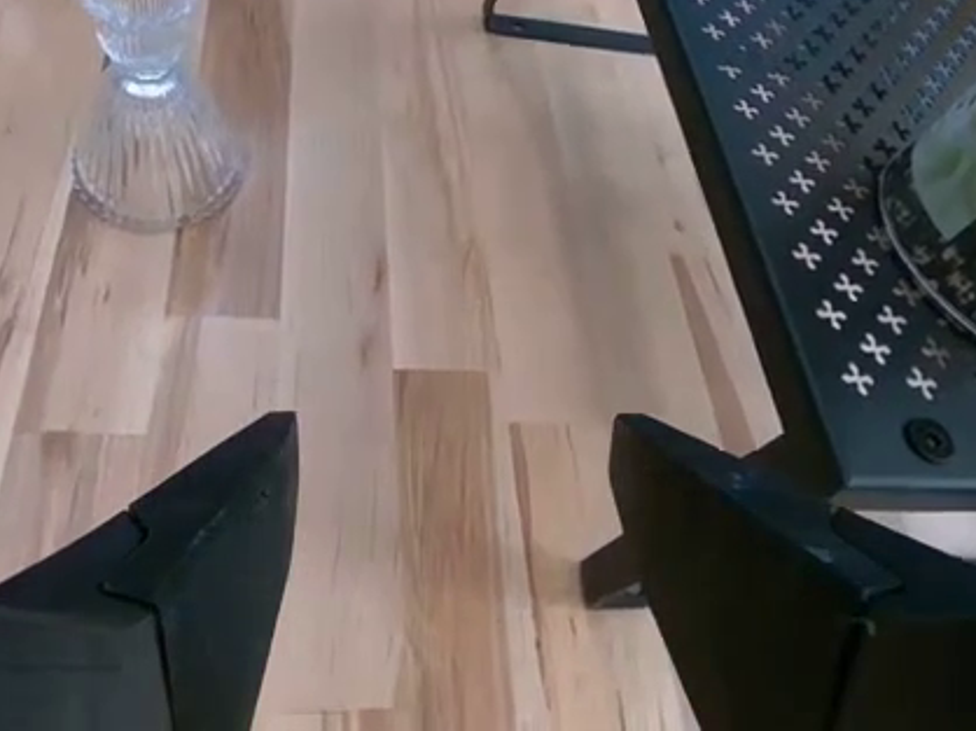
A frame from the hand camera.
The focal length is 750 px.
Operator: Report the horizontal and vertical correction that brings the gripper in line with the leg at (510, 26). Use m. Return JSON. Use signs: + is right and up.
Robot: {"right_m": 0.055, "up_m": 0.059}
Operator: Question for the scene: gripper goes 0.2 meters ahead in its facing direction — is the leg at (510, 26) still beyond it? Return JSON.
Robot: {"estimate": true}
